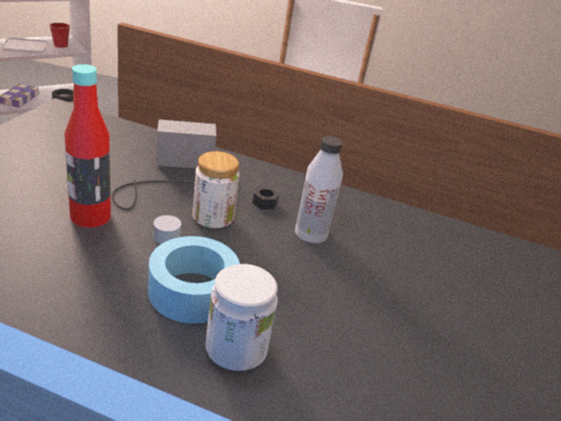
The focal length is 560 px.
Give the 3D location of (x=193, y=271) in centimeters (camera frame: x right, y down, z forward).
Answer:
(-12.0, 8.4, 76.3)

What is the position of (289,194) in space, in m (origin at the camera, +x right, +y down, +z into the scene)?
(0.015, -0.028, 0.976)

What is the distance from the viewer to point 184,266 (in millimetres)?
754

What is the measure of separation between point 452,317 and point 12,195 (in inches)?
26.61

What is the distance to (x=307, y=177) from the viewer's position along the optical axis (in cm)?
82.4

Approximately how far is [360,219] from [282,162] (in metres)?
0.441

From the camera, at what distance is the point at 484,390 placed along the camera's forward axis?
2.200ft

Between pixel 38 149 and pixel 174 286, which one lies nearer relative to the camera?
pixel 174 286

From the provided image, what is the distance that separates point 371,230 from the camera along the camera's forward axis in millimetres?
921

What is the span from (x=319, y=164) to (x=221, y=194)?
149mm

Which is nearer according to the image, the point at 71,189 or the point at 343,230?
the point at 71,189

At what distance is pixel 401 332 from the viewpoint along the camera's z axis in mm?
732

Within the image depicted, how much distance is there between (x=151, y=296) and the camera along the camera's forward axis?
69.7 centimetres

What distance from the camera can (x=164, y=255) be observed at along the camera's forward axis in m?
0.711

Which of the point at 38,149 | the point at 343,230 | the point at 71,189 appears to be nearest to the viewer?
the point at 71,189

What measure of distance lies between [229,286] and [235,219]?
299mm

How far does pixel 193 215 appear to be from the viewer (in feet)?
2.826

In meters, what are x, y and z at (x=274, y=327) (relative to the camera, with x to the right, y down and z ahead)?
(-0.008, 0.147, 0.701)

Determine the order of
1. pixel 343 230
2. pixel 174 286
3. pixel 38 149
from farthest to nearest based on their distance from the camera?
pixel 38 149 > pixel 343 230 > pixel 174 286

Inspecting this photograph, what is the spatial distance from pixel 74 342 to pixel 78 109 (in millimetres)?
301

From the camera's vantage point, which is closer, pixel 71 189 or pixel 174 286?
pixel 174 286

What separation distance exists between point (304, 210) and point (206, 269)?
182 millimetres

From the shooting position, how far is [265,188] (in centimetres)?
94.1
